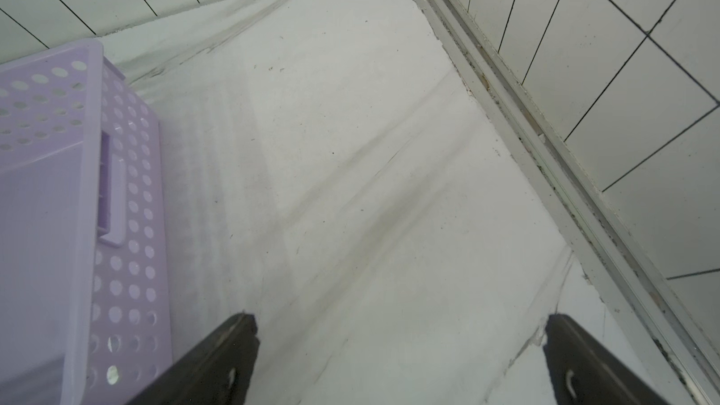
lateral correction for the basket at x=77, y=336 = left
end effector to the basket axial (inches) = 1.2
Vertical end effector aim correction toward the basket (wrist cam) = down
